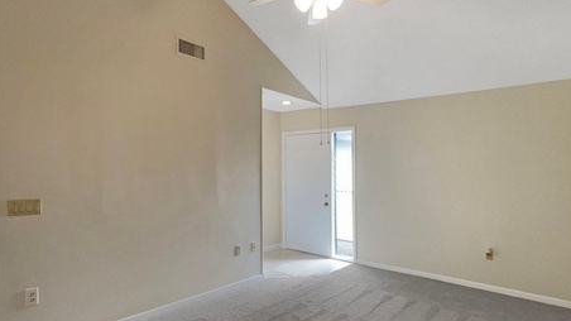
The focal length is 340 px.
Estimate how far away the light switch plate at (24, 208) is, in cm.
254.8
